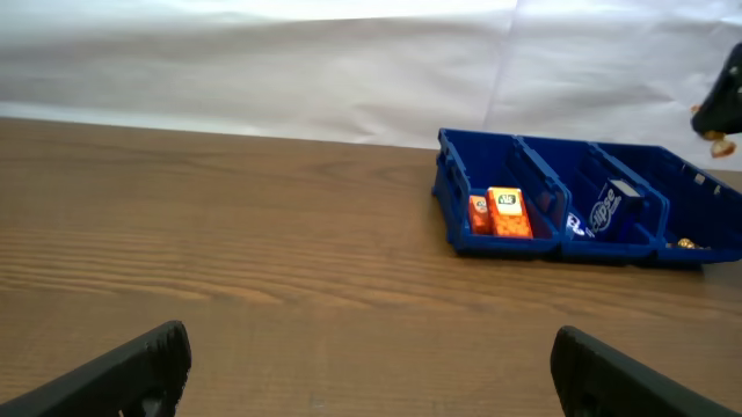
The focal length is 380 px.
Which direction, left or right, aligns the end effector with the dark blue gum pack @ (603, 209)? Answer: Going by the photo, right.
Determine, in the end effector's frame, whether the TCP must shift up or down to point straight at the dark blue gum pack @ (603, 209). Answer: In the tool frame, pointing straight at the dark blue gum pack @ (603, 209) requires the gripper to move down.
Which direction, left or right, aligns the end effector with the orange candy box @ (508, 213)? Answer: Going by the photo, right.
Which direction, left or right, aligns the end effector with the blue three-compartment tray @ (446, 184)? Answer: Going by the photo, right.
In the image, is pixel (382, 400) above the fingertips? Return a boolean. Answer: False.
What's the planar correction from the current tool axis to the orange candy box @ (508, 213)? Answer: The in-plane displacement from the gripper axis to the orange candy box @ (508, 213) amounts to 5.2 in right and 4.0 in down.
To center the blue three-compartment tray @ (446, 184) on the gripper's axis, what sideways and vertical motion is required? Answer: It's 2.9 in right and 3.6 in down in the gripper's frame.
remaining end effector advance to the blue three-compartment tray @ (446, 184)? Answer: About 12.9 in along the axis.
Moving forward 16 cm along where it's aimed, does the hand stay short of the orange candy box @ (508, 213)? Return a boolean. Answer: True
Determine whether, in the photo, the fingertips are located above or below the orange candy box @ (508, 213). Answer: The fingertips appear below the orange candy box @ (508, 213) in the photo.
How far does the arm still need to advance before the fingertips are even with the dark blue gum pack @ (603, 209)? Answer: 12.3 in more.
